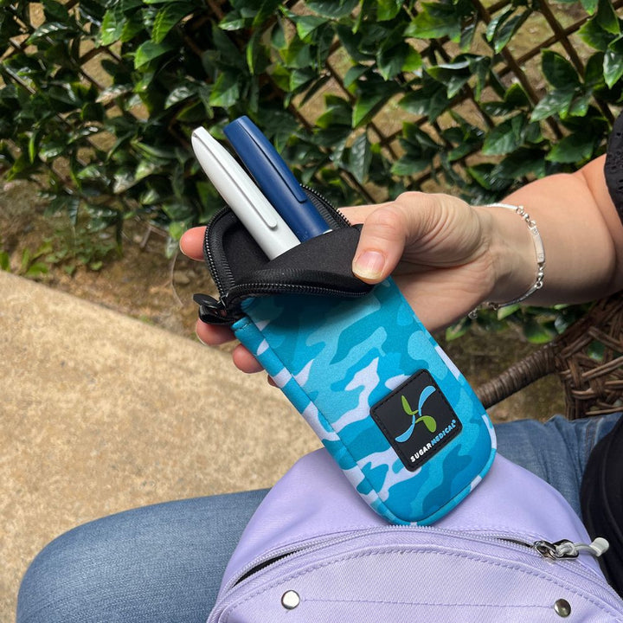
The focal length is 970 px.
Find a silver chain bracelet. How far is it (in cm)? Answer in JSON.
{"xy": [537, 253], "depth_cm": 57.9}
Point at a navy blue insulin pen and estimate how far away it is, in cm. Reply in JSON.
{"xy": [275, 179], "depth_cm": 47.1}
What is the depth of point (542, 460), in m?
0.554
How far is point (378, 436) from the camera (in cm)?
44.5
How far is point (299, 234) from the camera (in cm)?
46.9
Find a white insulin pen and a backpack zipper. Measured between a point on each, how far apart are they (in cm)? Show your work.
White insulin pen: pixel (242, 196), depth ≈ 46.5 cm
Backpack zipper: pixel (496, 538), depth ≈ 44.8 cm
Gap in the image plane ≈ 19.8 cm
Depth gap = 46.5 − 44.8 = 1.7 cm
Distance = √(gap in the image plane² + depth gap²) = √(19.8² + 1.7²) = 19.9 cm
